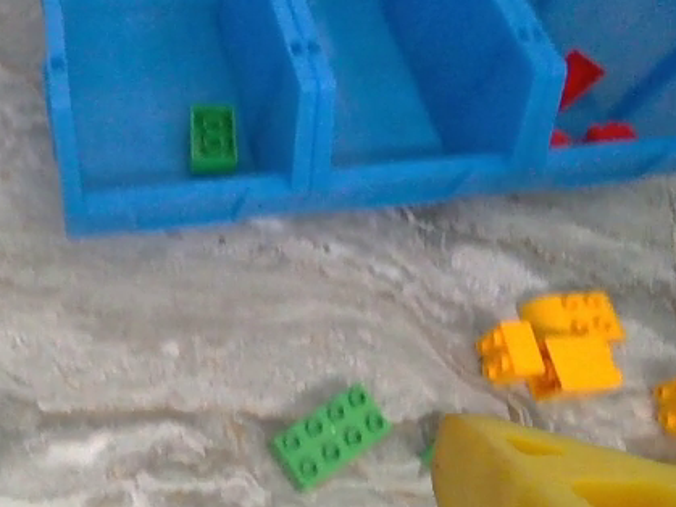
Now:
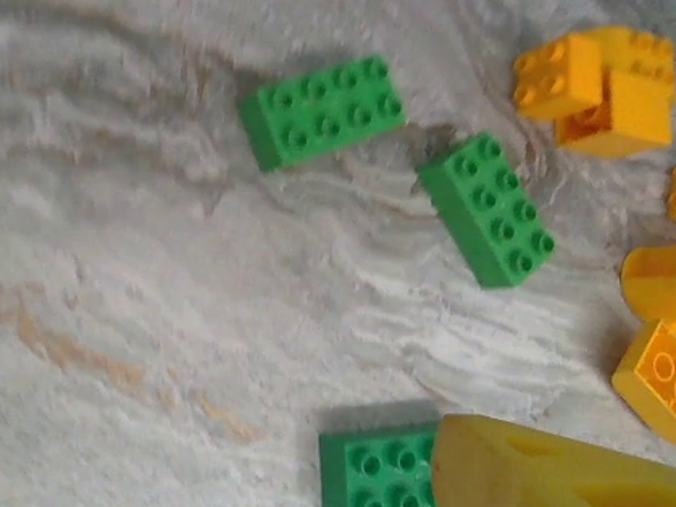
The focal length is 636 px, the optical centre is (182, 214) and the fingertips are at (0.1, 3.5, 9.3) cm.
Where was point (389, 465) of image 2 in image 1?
out of view
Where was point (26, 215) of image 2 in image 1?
out of view
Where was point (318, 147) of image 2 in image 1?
[328, 469]
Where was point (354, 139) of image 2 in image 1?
[353, 456]
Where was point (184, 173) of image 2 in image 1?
out of view
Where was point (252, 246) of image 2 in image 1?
out of view
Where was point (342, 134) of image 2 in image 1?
[343, 455]
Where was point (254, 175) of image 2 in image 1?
[291, 495]
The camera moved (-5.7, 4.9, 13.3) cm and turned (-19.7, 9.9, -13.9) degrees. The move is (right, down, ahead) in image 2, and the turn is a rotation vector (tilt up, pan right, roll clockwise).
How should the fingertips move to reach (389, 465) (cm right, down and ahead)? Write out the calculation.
Same point in image 1: out of view, so can't triangulate
Depth ≈ 24.0 cm
Right of the camera ≈ 7.9 cm
Down from the camera ≈ 9.6 cm
From the fingertips = (right, down, depth) - fingertips = (7.9, 9.6, 24.0) - (0.1, 3.5, 9.3) = (7.8, 6.1, 14.7) cm
If I closed now, would that point be between the fingertips? no
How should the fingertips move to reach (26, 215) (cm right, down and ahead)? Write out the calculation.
Same point in image 1: out of view, so can't triangulate
Depth ≈ 22.9 cm
Right of the camera = (x - centre x) * depth / focal length = (26 - 182) * 22.9 / 636 = -5.6 cm
Down from the camera = (y - centre y) * depth / focal length = (215 - 214) * 22.9 / 636 = 0.0 cm
From the fingertips = (right, down, depth) - fingertips = (-5.6, 0.0, 22.9) - (0.1, 3.5, 9.3) = (-5.7, -3.5, 13.6) cm
If I closed now, would that point be between the fingertips? no
